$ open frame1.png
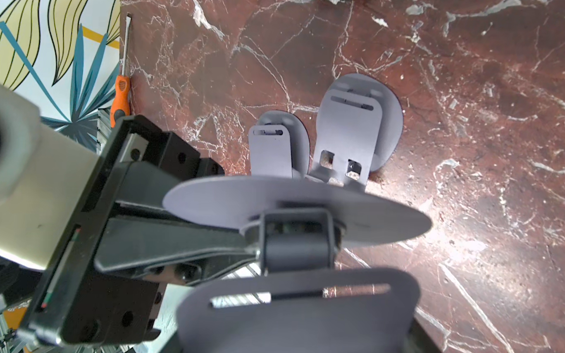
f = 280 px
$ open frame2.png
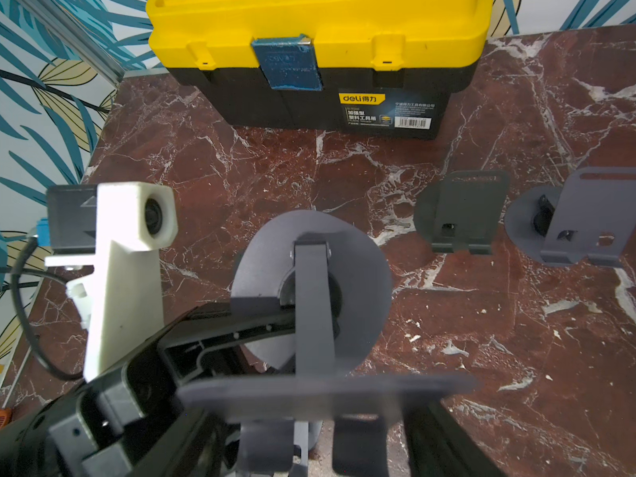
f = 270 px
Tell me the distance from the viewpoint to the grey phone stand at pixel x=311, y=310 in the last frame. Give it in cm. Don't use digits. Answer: Eleven centimetres
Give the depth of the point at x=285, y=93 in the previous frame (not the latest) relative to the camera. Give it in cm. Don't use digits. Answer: Thirty centimetres
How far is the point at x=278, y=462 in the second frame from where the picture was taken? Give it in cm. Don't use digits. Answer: Ten centimetres
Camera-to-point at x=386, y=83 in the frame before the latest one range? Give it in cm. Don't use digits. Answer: Twenty-three centimetres
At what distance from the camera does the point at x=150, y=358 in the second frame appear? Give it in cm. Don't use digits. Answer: Eleven centimetres
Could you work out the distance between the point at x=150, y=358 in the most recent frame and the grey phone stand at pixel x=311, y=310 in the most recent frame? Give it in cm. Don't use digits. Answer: Seven centimetres
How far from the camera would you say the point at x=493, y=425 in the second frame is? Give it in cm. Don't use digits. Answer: Twenty-seven centimetres
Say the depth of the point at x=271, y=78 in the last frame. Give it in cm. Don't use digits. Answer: Thirty centimetres
